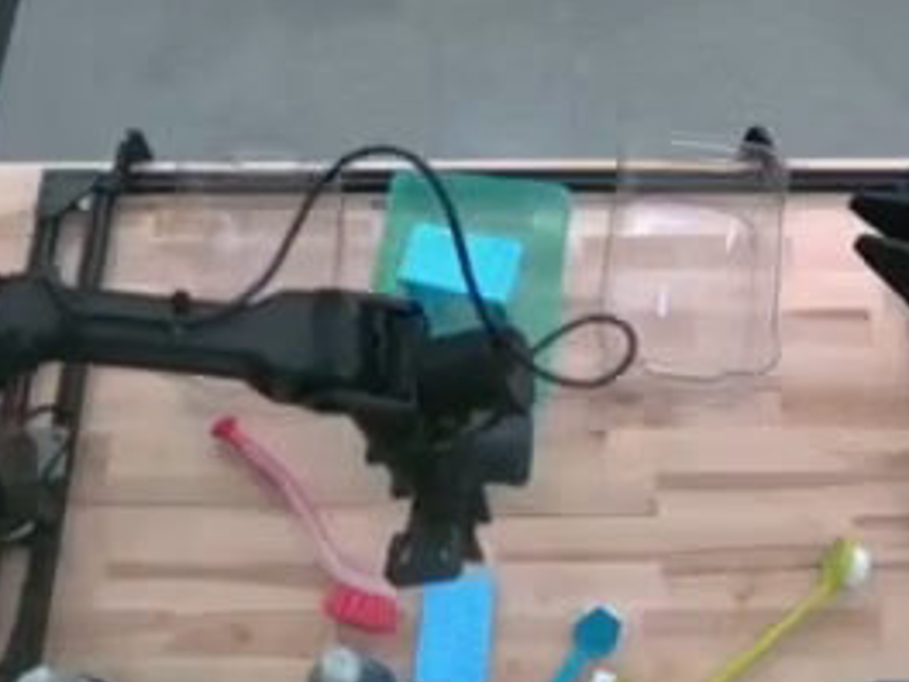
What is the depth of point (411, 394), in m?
0.710
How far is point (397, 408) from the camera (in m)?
0.700
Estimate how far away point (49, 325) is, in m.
0.653
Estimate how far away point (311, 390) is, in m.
0.684
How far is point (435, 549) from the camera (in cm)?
75.6
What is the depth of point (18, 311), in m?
0.650
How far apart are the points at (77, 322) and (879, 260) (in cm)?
47.0
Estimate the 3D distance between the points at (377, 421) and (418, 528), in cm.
8.6
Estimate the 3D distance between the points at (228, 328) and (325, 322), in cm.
5.9
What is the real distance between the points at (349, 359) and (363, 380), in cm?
1.8
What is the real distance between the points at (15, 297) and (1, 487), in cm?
29.5
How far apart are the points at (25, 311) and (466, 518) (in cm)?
33.6
